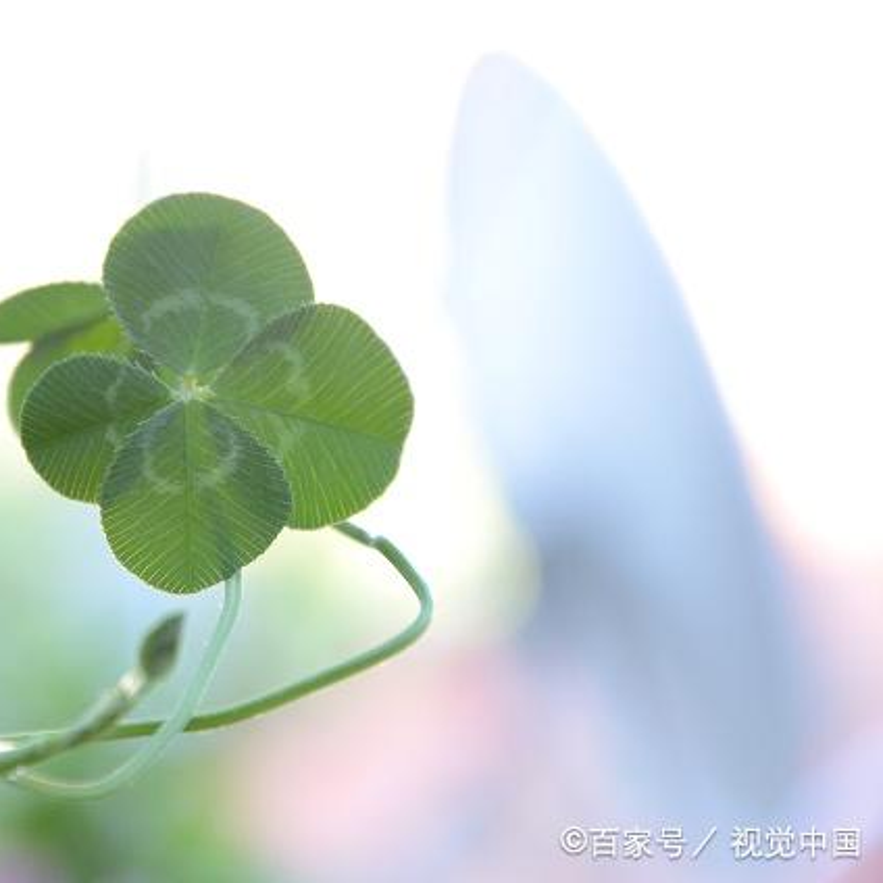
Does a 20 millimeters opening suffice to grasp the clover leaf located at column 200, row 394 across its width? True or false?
False.
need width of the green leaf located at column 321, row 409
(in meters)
0.019 meters.
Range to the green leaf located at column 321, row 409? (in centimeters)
18.4 centimeters.
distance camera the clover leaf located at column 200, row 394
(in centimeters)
18.4 centimeters.
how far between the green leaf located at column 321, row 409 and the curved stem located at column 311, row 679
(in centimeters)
2.5 centimeters.
